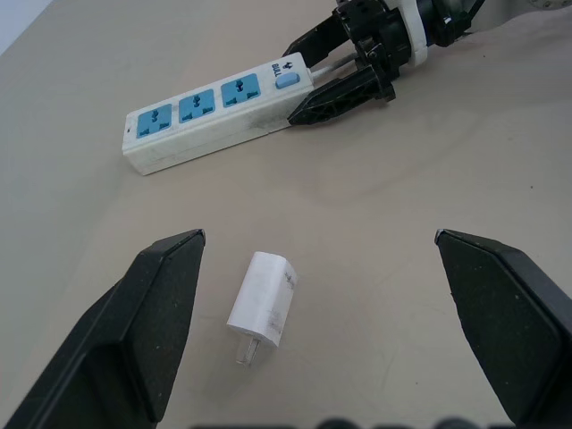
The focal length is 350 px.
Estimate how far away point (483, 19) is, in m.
0.258
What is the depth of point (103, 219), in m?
0.311
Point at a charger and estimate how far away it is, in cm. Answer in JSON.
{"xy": [262, 300], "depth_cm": 18.9}
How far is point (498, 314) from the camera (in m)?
0.074
